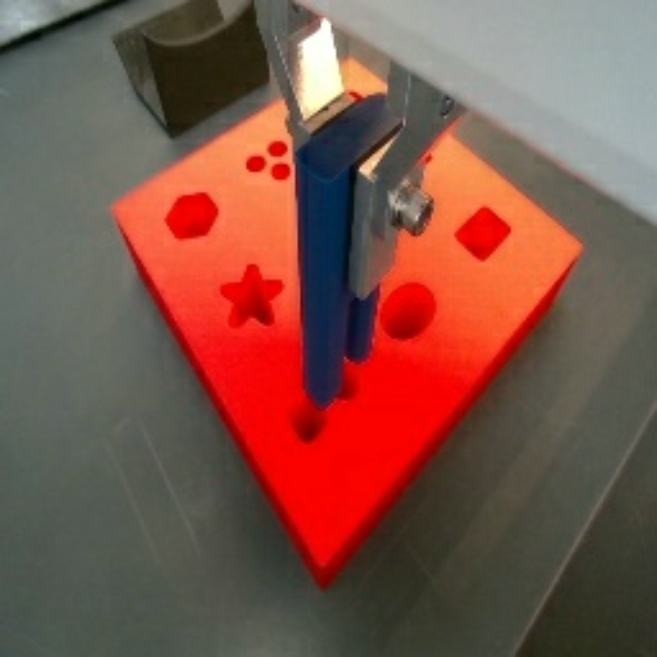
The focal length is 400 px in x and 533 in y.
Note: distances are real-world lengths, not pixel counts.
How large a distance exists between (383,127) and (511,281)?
6.37 inches

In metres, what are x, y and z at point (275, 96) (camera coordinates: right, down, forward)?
(-0.047, -0.184, 0.419)

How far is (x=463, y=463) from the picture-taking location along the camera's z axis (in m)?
0.249

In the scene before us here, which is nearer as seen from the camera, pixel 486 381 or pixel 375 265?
pixel 375 265

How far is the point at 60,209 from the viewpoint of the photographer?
34.7 cm

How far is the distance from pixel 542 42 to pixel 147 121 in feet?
1.372

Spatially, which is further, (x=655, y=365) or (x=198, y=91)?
(x=198, y=91)

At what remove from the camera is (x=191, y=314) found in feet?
0.779

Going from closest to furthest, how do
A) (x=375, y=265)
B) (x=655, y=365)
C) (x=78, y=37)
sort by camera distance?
(x=375, y=265)
(x=655, y=365)
(x=78, y=37)

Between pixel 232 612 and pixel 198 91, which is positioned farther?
pixel 198 91

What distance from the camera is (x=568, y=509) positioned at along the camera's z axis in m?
0.237

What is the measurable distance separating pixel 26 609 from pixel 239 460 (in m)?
0.125

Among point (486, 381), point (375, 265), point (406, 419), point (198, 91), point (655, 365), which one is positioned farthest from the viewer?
point (198, 91)

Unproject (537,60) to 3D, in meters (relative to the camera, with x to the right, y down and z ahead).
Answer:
(0.034, -0.032, 0.062)

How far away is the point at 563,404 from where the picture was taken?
0.267m

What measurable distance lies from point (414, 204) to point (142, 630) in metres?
0.213

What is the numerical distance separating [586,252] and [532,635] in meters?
0.231

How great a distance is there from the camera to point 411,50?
7.5 cm

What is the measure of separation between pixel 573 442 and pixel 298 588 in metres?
0.185

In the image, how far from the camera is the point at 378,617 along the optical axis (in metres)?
0.213

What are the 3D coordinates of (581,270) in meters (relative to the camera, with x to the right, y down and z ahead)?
(0.207, -0.036, 0.316)

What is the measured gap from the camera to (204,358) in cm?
22.5

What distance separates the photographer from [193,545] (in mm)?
229
